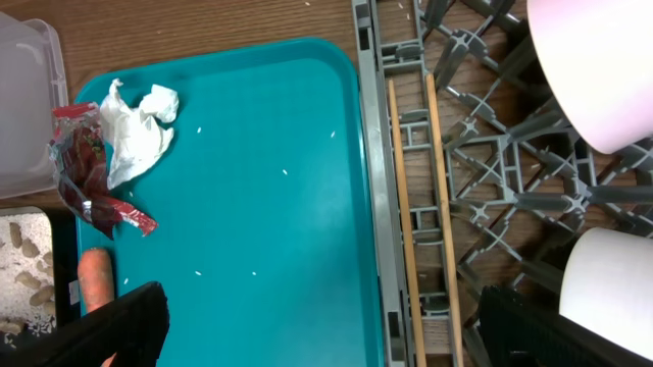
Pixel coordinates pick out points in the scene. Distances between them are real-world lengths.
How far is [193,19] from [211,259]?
0.244m

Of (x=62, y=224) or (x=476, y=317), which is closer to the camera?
(x=476, y=317)

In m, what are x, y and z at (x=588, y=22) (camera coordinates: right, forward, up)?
(0.132, 0.164, 0.080)

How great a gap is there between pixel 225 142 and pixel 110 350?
0.880 ft

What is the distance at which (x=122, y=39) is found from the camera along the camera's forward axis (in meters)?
0.354

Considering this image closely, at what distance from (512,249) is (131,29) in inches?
16.79

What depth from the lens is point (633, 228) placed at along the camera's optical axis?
0.802 feet

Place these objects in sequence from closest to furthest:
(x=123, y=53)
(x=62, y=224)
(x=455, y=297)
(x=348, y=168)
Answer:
(x=455, y=297) < (x=348, y=168) < (x=62, y=224) < (x=123, y=53)

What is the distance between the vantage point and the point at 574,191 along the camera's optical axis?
0.828 ft

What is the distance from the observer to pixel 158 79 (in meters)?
0.336

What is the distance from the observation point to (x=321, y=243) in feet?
0.996

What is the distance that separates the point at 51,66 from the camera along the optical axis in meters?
0.360

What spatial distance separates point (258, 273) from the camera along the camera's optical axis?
31.4 cm

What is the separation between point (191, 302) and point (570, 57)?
0.354 m

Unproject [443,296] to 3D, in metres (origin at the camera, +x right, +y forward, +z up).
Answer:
(0.098, 0.272, -0.094)

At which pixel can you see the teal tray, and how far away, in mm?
[265, 204], 314 mm

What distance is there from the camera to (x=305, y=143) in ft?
1.014

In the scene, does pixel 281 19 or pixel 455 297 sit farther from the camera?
pixel 281 19
